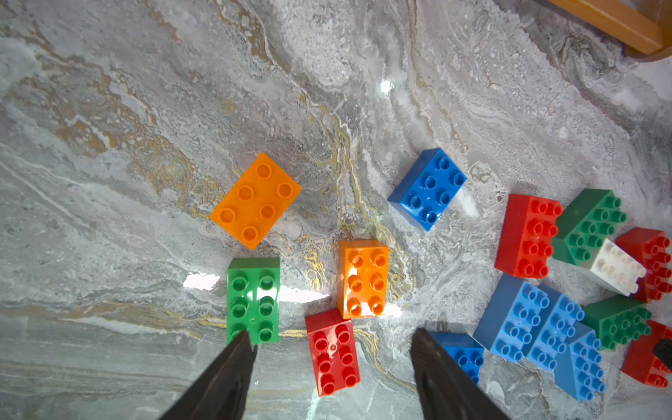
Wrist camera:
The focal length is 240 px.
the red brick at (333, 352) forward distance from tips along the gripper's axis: 4.2 centimetres
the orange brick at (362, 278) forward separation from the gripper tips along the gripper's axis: 6.2 centimetres
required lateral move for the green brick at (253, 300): left
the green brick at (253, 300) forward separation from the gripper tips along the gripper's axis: 4.5 centimetres
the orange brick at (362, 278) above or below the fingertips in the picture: above
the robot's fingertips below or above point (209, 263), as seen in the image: below
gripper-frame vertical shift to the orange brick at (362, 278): 2.7 centimetres down
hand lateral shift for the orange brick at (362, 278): 2.0 centimetres to the right
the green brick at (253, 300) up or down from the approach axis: down
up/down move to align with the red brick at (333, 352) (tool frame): 7.3 centimetres down
